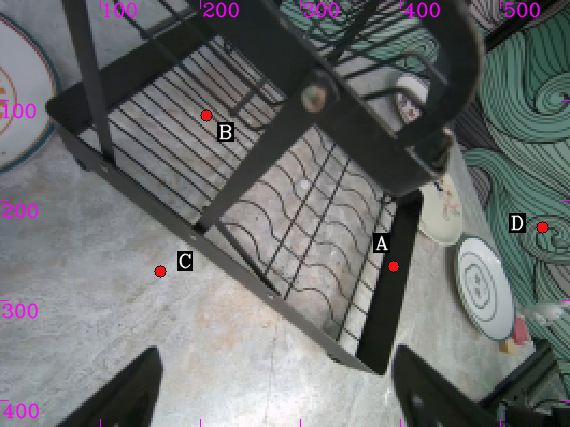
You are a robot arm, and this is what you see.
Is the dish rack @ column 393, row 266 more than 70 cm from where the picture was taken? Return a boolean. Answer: False
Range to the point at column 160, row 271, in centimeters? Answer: 25.4 cm
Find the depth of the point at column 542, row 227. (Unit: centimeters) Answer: 61.5 cm
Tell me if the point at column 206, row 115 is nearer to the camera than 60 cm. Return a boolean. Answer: True
